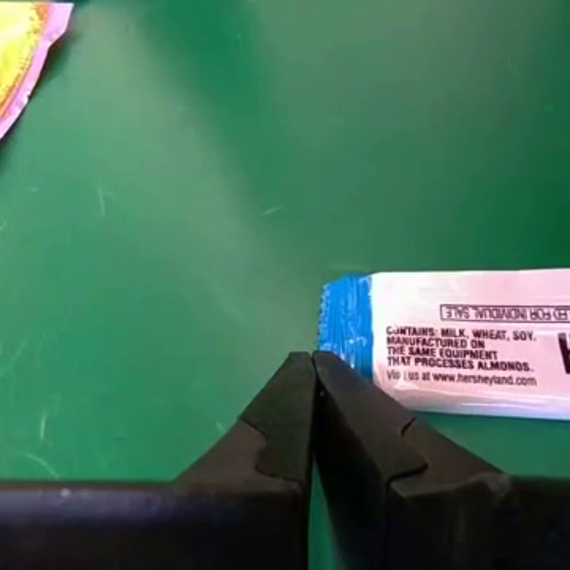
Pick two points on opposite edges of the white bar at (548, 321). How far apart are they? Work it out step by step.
Physical size ≈ 3.1 cm
Opposite edges: (543, 418), (552, 269)
Size in pixels = sqrt((552 - 543)^2 + (418 - 269)^2) = 149 px
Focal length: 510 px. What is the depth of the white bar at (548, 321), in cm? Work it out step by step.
Distance = focal length * physical size / size in pixels = 510 * 3.1 / 149 = 10.6 cm
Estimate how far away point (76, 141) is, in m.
0.157
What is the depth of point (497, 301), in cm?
10.6
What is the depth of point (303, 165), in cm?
14.0
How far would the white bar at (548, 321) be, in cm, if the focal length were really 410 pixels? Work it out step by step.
Distance = focal length * physical size / size in pixels = 410 * 3.1 / 149 = 8.5 cm
